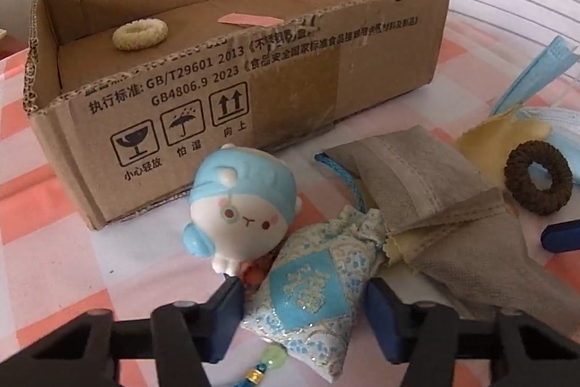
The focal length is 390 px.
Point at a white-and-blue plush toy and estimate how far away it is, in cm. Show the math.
Pixel: (244, 201)
Edge pixels: (209, 257), (269, 154)
Apparent size = √((269 - 209)² + (257 - 154)²) = 119 px
Physical size ≈ 4.9 cm
Depth = focal length · physical size / apparent size = 390 · 4.9 / 119 = 16.1 cm
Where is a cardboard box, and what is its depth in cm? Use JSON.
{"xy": [127, 127], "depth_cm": 15.5}
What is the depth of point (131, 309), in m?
0.158
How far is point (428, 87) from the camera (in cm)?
28.2
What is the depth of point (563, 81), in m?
0.305
